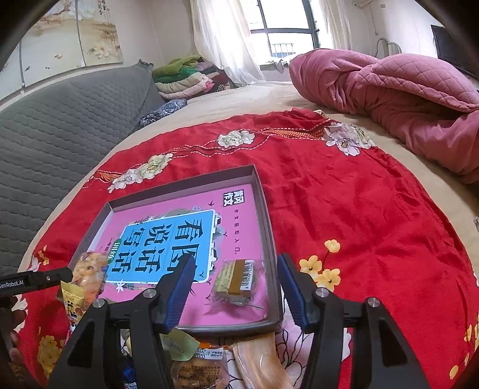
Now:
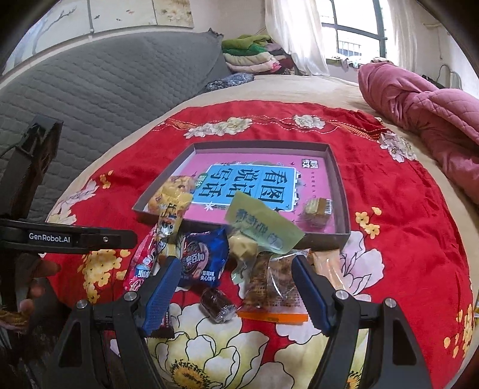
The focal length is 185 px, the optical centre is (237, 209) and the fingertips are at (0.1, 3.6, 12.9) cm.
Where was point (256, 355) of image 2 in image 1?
out of view
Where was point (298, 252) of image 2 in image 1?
[208, 355]
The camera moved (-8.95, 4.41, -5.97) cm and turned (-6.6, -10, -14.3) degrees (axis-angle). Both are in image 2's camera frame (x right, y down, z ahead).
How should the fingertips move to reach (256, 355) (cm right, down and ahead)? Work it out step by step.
Same point in image 1: out of view, so can't triangulate
Depth ≈ 12.5 cm
Right of the camera ≈ 1.7 cm
Down from the camera ≈ 12.9 cm
Offset = (right, down, depth) − fingertips = (1.7, 12.9, 12.5) − (0.1, 3.6, 12.9) = (1.6, 9.3, -0.4) cm
Would closing now pinch that exact spot? no
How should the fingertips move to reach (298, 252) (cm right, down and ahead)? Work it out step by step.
Same point in image 1: (208, 355)
Lens distortion: too large to triangulate
Depth ≈ 17.7 cm
Right of the camera ≈ 6.2 cm
Down from the camera ≈ 4.4 cm
Offset = (right, down, depth) − fingertips = (6.2, 4.4, 17.7) − (0.1, 3.6, 12.9) = (6.1, 0.8, 4.8) cm
Would closing now pinch that exact spot? no
